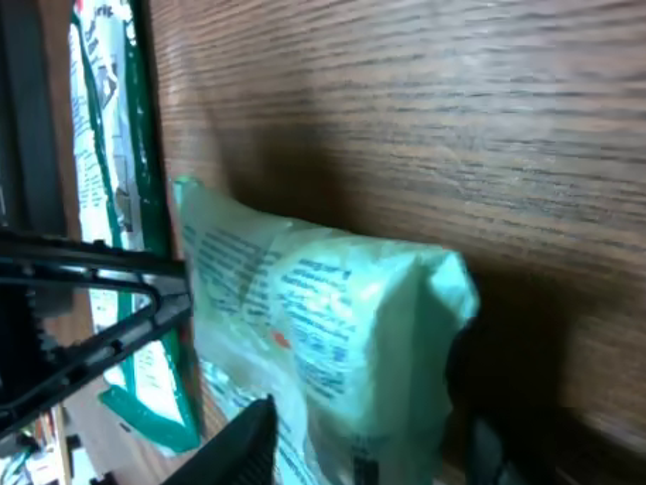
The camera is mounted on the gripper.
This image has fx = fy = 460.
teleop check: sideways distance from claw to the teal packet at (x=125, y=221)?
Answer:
Compared with the fingertips, the teal packet at (x=125, y=221) sits off to the side by 12.5 centimeters to the left.
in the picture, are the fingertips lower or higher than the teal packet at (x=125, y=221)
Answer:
In the picture, the fingertips appear lower than the teal packet at (x=125, y=221).
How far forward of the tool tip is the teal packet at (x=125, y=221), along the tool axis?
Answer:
Along the gripper's pointing direction, the teal packet at (x=125, y=221) lies ahead of the fingertips by 14.4 centimeters.
